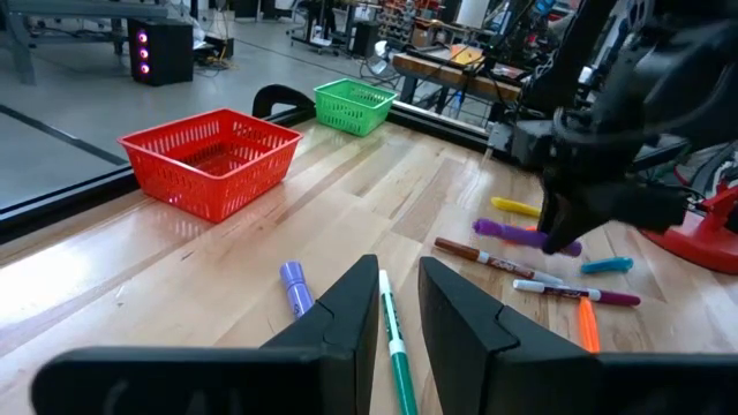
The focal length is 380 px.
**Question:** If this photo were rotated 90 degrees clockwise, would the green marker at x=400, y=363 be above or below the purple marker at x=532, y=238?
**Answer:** Above

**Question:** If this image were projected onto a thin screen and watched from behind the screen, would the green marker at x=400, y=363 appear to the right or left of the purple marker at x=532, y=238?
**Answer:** Right

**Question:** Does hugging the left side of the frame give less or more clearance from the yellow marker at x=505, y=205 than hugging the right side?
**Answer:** More

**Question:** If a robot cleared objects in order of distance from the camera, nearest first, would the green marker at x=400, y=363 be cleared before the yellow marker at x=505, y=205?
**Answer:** Yes

